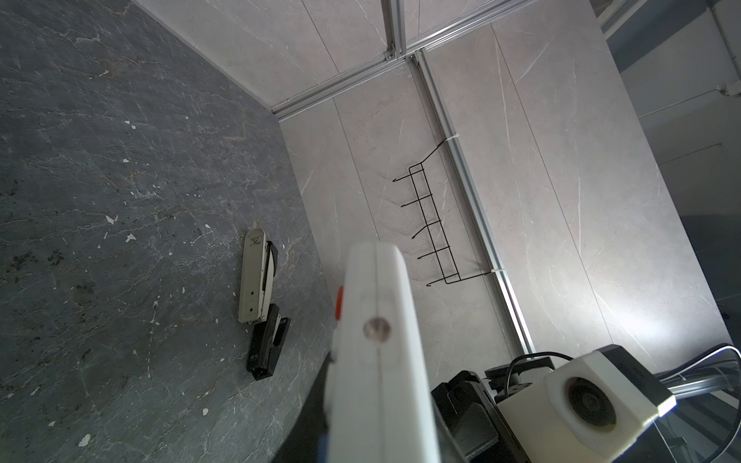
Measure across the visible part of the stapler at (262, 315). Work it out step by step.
True span ≈ 21.9 cm
Edge pixels: (248, 233), (273, 371)
Apparent span = √((273 - 248)² + (371 - 233)²) = 140 px
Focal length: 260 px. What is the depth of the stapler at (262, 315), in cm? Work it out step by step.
Depth = focal length × true span / apparent span = 260 × 21.9 / 140 = 40.7 cm
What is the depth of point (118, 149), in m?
0.301
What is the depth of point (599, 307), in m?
0.684
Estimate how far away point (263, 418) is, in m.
0.378
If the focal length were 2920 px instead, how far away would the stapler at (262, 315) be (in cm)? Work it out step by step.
Depth = focal length × true span / apparent span = 2920 × 21.9 / 140 = 456.8 cm
